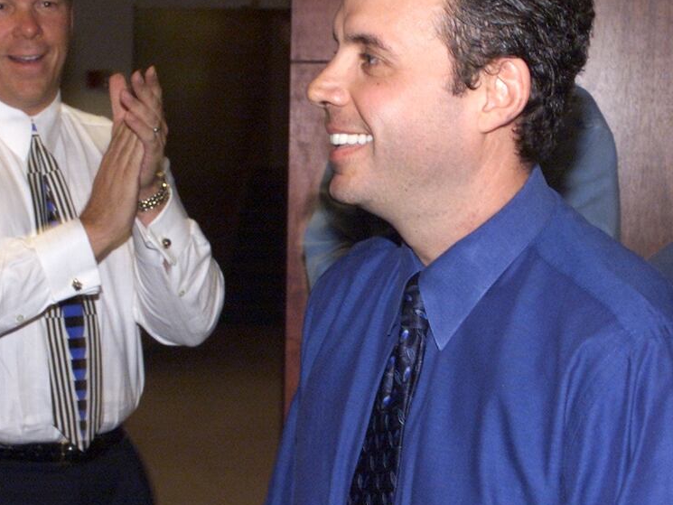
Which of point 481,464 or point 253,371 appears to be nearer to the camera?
point 481,464

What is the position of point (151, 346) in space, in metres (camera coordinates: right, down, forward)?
(-1.79, 0.91, 12.35)

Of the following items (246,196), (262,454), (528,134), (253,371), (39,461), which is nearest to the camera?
(528,134)

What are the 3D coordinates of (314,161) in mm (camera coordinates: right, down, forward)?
(-55, -234, 3296)

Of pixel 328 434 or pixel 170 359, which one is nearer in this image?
pixel 328 434

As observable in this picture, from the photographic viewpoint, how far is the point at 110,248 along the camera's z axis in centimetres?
256

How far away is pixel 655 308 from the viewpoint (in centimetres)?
133

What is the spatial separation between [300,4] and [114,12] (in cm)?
1065

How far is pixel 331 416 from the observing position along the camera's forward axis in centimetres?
162

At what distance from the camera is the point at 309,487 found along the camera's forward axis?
5.29ft

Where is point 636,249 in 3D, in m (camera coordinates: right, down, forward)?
(0.85, -0.01, 3.58)

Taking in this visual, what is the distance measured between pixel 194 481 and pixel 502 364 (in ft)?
19.1

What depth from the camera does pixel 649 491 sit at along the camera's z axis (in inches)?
49.1

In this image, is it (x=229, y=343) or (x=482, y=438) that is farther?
(x=229, y=343)

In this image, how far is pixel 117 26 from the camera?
44.6 feet

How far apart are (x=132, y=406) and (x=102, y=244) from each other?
409 mm

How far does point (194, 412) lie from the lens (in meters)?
9.09

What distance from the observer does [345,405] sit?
160cm

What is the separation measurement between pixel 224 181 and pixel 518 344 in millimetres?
12150

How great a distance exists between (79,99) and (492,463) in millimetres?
12508

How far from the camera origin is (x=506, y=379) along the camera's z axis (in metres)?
1.38

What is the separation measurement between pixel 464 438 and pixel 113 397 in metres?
1.40

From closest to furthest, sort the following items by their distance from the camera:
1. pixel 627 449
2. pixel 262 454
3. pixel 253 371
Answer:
1. pixel 627 449
2. pixel 262 454
3. pixel 253 371
